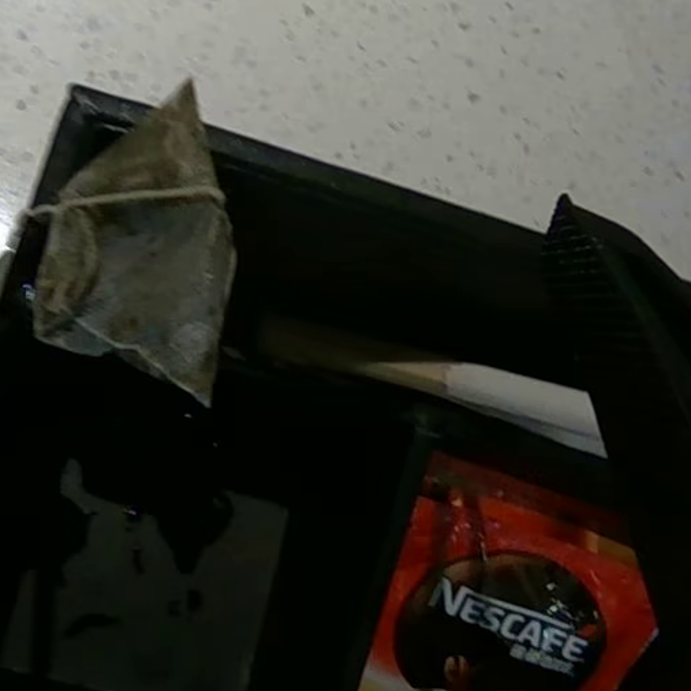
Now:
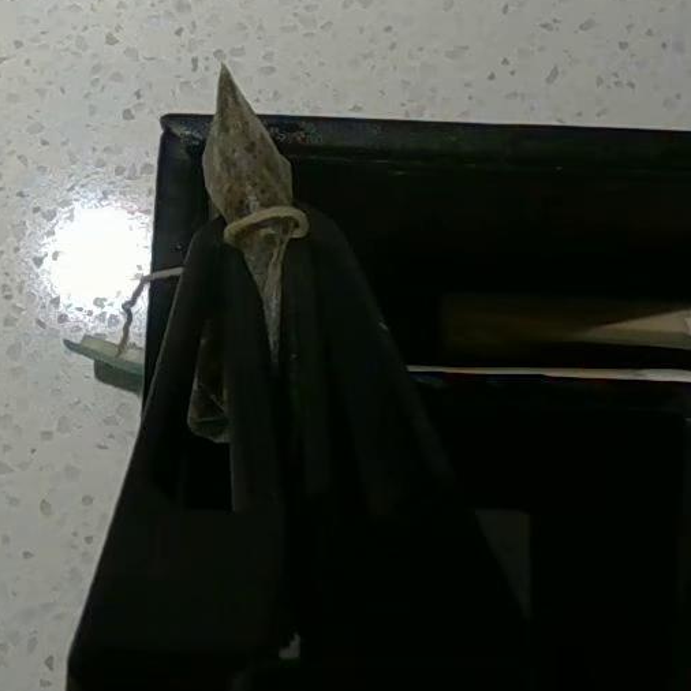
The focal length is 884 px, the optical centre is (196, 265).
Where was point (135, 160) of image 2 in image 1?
[18, 146]
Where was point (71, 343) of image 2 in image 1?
out of view
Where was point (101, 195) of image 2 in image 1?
out of view
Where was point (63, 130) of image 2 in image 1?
out of view
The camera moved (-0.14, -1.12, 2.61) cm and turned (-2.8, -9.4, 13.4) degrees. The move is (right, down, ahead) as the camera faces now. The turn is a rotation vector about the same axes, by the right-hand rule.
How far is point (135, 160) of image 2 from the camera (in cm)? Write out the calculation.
Same point in image 1: (18, 146)
Lens distortion: small
Without the rotation = (18, 146) rotated by (2.8, 9.4, -13.4) degrees = (136, 132)
Shift in y = 132 - 160 = -28 px
Pixels from centre = 132 - 265 = -133 px
Depth = (focal length · move down - pixels from centre · move ahead) / shift = (884 · (-1.12) - (-133) · 2.61) / (-28) = (-990.08 - (-347.13)) / (-28) = -642.95 / (-28) = 23.0 cm
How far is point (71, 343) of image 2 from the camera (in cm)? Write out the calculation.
Same point in image 1: out of view, so can't triangulate
Depth ≈ 22.0 cm
